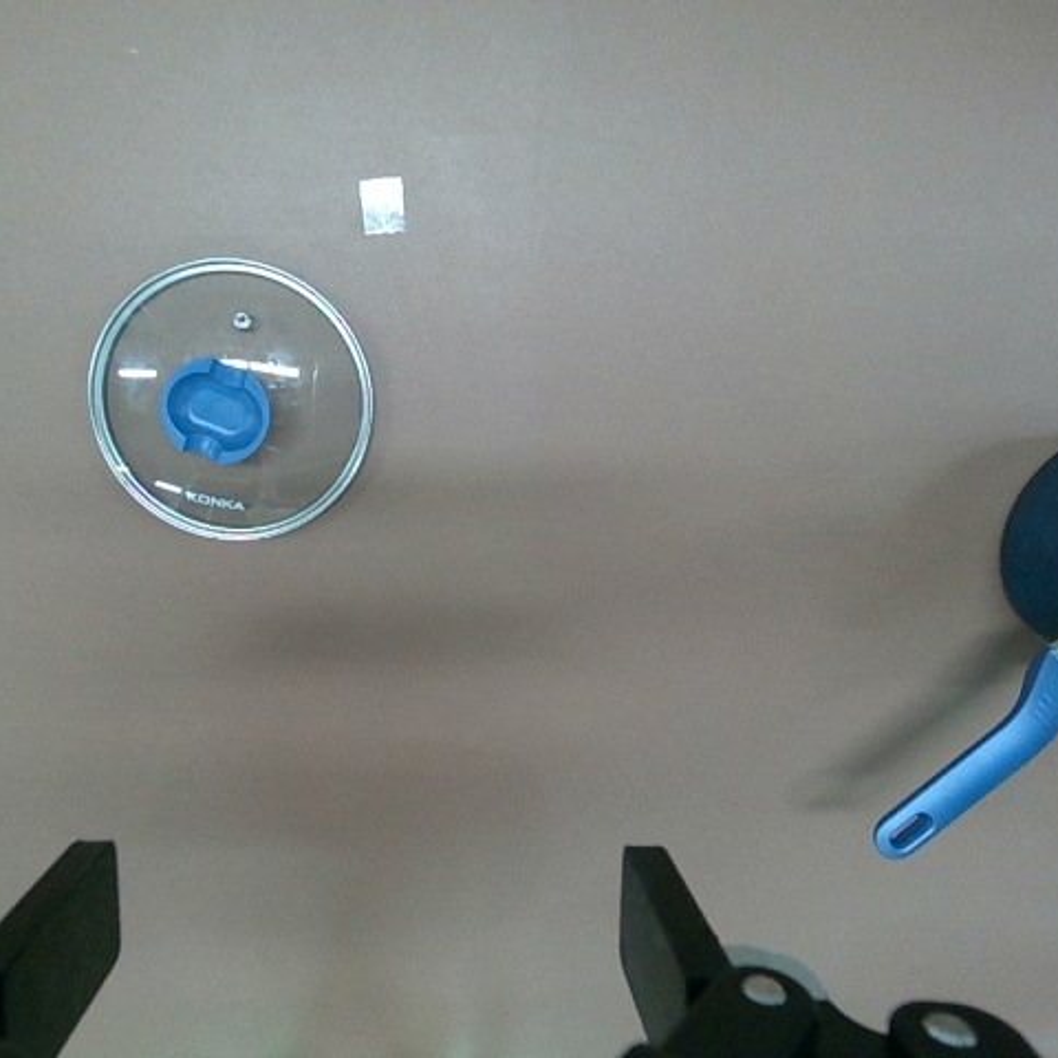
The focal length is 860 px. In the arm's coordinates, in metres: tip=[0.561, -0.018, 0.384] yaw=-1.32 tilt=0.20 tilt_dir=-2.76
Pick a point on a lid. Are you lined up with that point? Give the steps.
Lid: pixel (228, 380)
Where the gripper would land: (393, 461)
Error right in the picture ≈ -0.090 m
Error up in the picture ≈ 0.059 m
Picture right, in the arm's axes = (cos(yaw), sin(yaw)) = (cos(-1.32), sin(-1.32)) = (0.248, -0.969)
Picture up, in the arm's axes = (-sin(yaw), cos(yaw)) = (0.969, 0.248)
Move = error right · picture right + error up · picture up = -0.090 · (0.248, -0.969) + 0.059 · (0.969, 0.248) = (0.035, 0.102) m
Target = tip + move = (0.561, -0.018) + (0.035, 0.102) = (0.596, 0.084) m
Distance to move = √(0.035² + 0.102²) = 0.108 m
Lined up (within 0.02 m)? 0.108 ≥ 0.02, so no
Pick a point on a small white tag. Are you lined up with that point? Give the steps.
Small white tag: pixel (384, 197)
Where the gripper would land: (393, 461)
Error right in the picture ≈ 0.000 m
Error up in the picture ≈ 0.158 m
Picture right, in the arm's axes = (cos(yaw), sin(yaw)) = (cos(-1.32), sin(-1.32)) = (0.248, -0.969)
Picture up, in the arm's axes = (-sin(yaw), cos(yaw)) = (0.969, 0.248)
Move = error right · picture right + error up · picture up = 0.000 · (0.248, -0.969) + 0.158 · (0.969, 0.248) = (0.153, 0.039) m
Target = tip + move = (0.561, -0.018) + (0.153, 0.039) = (0.714, 0.021) m
Distance to move = √(0.153² + 0.039²) = 0.158 m
Lined up (within 0.02 m)? 0.158 ≥ 0.02, so no
